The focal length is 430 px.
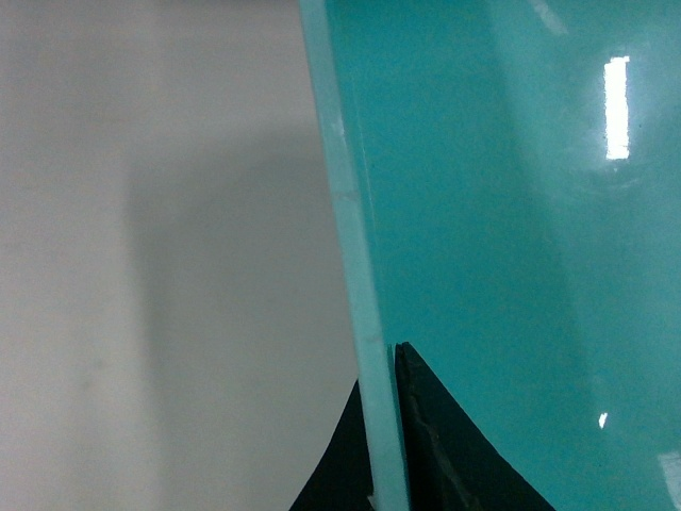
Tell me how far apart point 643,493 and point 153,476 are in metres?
0.20

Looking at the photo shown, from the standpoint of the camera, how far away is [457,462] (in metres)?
0.07

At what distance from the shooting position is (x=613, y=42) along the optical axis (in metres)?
0.18

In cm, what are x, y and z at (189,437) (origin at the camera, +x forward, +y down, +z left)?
(20.3, 8.2, 7.4)

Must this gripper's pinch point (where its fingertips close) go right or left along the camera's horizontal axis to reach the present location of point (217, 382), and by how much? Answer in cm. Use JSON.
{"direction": "left", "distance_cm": 7.2}

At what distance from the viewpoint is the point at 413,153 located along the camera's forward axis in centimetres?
16.8

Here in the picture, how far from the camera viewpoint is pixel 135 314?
216mm

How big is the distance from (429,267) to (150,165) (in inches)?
6.59

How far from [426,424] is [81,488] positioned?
7.62 inches

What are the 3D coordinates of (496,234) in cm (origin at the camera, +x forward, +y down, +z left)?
(16.3, -1.1, -5.6)

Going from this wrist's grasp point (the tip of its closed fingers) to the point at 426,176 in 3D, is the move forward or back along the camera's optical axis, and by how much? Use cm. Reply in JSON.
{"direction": "forward", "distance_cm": 6.7}

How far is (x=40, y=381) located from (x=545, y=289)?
0.23 meters

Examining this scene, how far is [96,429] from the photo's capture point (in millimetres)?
200

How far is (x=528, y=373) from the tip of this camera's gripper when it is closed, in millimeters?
82

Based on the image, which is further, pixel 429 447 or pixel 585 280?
pixel 585 280

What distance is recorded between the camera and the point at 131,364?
0.686 feet

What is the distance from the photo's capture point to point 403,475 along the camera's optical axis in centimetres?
7.0

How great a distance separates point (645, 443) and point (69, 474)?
0.24 meters

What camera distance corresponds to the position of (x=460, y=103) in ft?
0.56

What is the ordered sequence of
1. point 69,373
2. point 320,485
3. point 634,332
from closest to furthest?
point 320,485 → point 634,332 → point 69,373

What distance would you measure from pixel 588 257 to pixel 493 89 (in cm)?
7.6

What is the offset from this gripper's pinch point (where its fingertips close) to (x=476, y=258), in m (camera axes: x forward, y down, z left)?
(0.062, -0.025, -0.040)

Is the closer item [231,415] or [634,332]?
[634,332]

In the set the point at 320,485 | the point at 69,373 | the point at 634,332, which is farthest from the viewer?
the point at 69,373

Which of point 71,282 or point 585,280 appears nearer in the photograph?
point 585,280

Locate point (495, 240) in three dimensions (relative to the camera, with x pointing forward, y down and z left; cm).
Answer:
(16.3, -0.9, -5.6)

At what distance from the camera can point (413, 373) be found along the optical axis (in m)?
0.08
